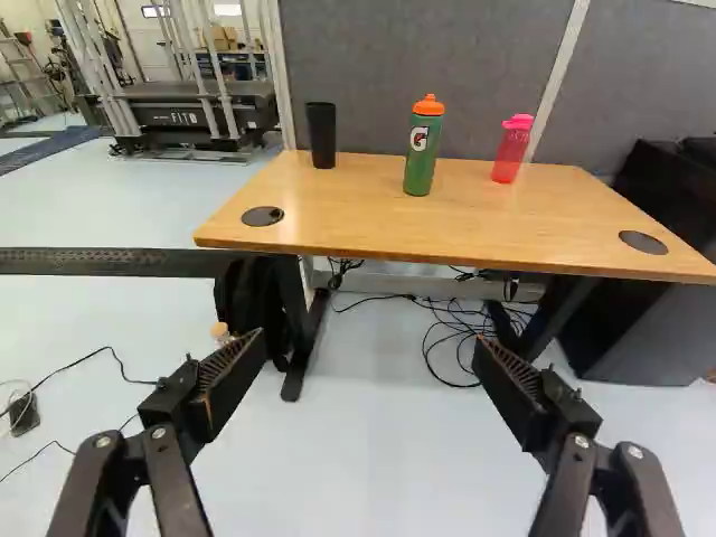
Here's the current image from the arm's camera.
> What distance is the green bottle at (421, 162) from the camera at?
About 0.626 m.
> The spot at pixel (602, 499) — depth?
About 0.103 m.
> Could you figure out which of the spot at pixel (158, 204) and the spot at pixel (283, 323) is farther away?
The spot at pixel (158, 204).
